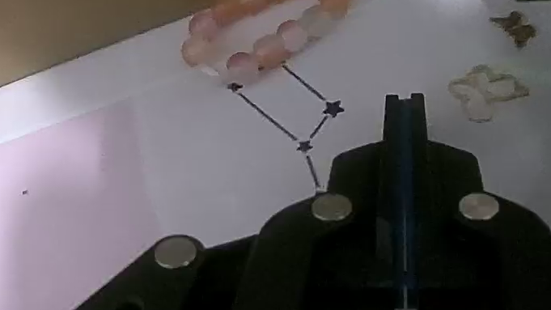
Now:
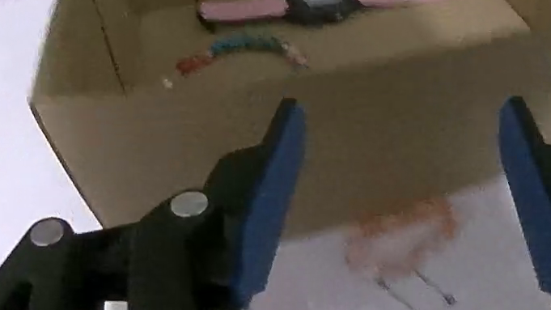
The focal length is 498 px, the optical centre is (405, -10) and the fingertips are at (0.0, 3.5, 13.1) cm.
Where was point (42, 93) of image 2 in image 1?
out of view
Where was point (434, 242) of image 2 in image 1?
[310, 19]
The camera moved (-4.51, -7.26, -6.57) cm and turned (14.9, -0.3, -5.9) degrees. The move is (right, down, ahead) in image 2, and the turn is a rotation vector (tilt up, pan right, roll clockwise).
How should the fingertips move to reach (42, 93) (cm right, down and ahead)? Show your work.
Match in image 1: out of view, so can't triangulate
Depth by eye ~ 12.5 cm
Right of the camera ~ -11.5 cm
Down from the camera ~ 3.3 cm
From the fingertips = (right, down, depth) - fingertips = (-11.5, 3.3, 12.5) - (0.0, 3.5, 13.1) = (-11.5, -0.2, -0.6) cm
Would the fingertips close on that exact spot? no
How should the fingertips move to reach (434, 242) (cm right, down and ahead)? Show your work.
Match in image 1: (310, 19)
Lens distortion: significant, but it mostly cancels in the depth
Without the rotation = (310, 19) rotated by (-14.9, 0.3, 5.9) degrees = (299, 143)
Disparity in x = 299 - 434 = -135 px
Pixels from centre = 299 - 405 = -106 px
Depth = (focal length * move right - pixels from centre * move ahead) / disparity = (498 * (-4.51) - (-106) * (-6.57)) / (-135) = (-2245.98 - 696.42) / (-135) = -2942.4 / (-135) = 21.8 cm
Right of the camera ~ 1.4 cm
Down from the camera ~ 12.1 cm
From the fingertips = (right, down, depth) - fingertips = (1.4, 12.1, 21.8) - (0.0, 3.5, 13.1) = (1.4, 8.6, 8.7) cm
Would the fingertips close on that exact spot? no
